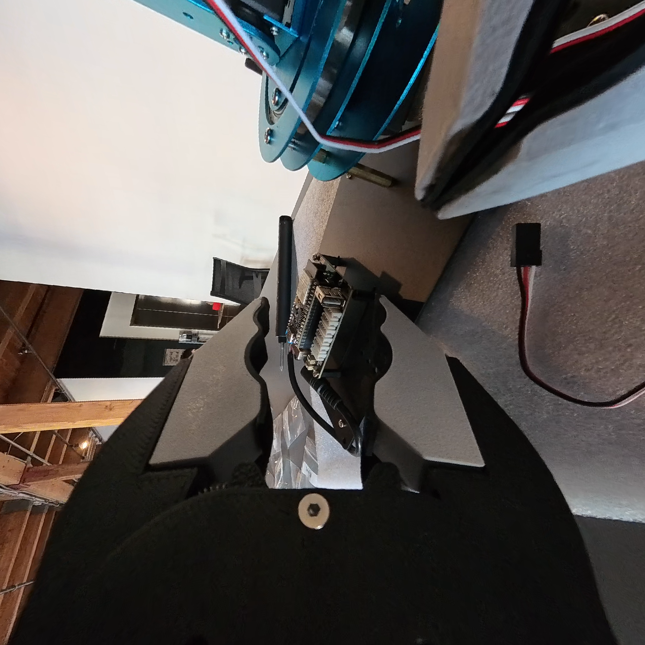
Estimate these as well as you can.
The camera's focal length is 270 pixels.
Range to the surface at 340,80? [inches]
The depth is 3 inches.
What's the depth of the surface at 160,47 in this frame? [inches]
Roughly 62 inches.
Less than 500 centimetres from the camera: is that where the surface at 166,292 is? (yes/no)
Yes
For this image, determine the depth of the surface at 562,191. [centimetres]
Close to 9 centimetres.
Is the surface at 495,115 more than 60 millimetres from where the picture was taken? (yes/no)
No
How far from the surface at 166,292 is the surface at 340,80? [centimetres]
I get 358 centimetres.
